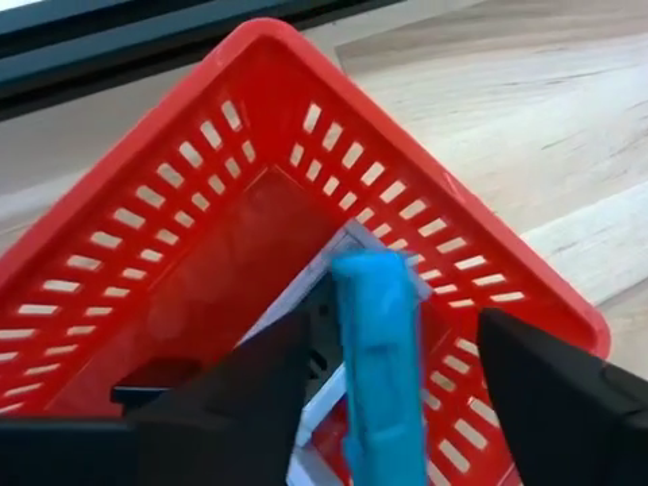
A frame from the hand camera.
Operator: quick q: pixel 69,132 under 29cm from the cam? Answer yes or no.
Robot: Yes
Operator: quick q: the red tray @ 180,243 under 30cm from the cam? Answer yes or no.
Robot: Yes
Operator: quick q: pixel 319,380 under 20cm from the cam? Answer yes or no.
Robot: Yes
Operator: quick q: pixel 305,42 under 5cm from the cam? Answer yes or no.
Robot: No
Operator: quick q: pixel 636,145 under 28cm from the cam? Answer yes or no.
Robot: Yes
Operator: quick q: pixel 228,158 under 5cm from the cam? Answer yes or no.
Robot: No
